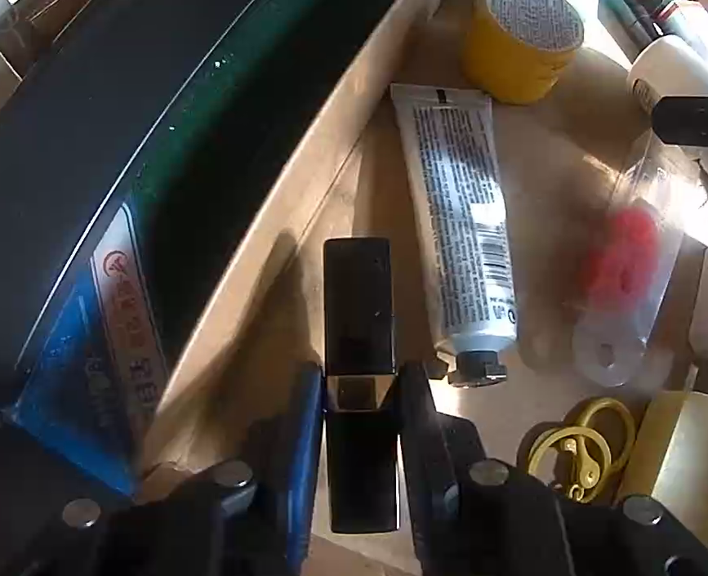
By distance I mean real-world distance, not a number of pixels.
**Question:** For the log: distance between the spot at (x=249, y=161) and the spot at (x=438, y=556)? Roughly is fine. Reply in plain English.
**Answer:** About 14 centimetres.

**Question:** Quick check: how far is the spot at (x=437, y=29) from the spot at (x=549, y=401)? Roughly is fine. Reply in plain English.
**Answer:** Somewhere around 15 centimetres.

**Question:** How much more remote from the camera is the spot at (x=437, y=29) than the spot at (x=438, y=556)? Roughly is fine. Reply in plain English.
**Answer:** The spot at (x=437, y=29) is farther by 11 centimetres.

